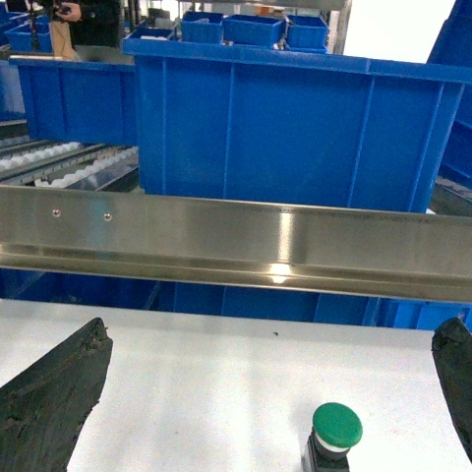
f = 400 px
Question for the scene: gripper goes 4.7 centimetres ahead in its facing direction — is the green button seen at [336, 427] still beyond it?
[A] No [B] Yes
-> B
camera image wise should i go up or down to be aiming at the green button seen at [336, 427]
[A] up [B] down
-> B
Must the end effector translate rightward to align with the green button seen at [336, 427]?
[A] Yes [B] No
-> A
